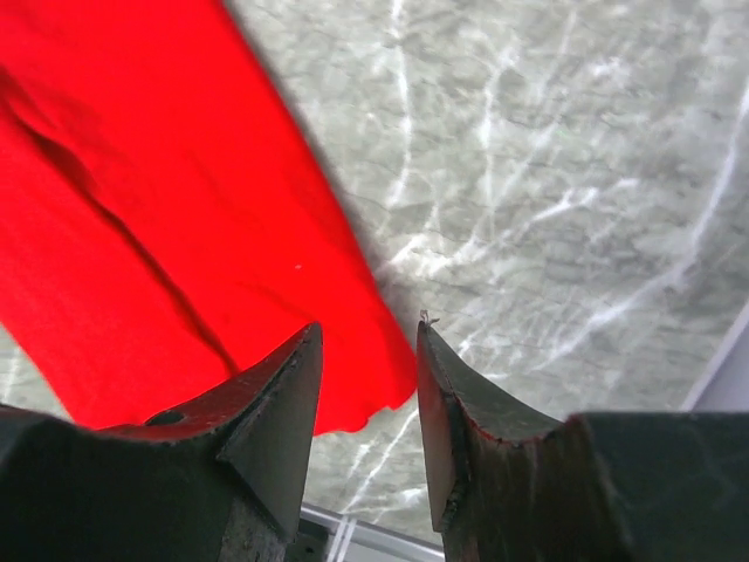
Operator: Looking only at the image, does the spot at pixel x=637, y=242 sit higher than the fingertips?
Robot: Yes.
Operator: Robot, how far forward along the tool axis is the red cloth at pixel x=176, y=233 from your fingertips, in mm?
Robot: 83 mm from the fingertips.
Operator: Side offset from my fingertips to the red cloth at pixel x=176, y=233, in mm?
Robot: Estimate: 100 mm to the left.
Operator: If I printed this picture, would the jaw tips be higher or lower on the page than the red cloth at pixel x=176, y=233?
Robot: In the picture, the jaw tips appear lower than the red cloth at pixel x=176, y=233.
